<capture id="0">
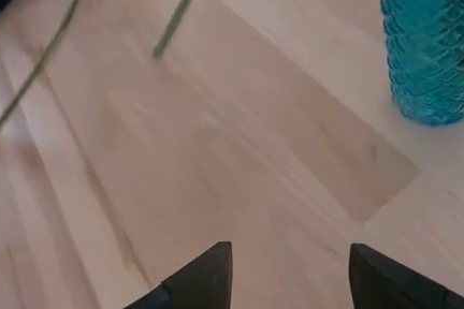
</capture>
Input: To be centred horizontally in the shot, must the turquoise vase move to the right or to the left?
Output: Left.
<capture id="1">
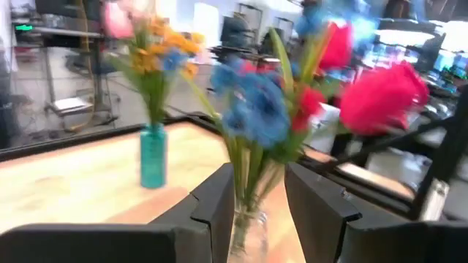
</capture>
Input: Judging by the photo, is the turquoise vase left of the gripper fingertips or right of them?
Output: Left.
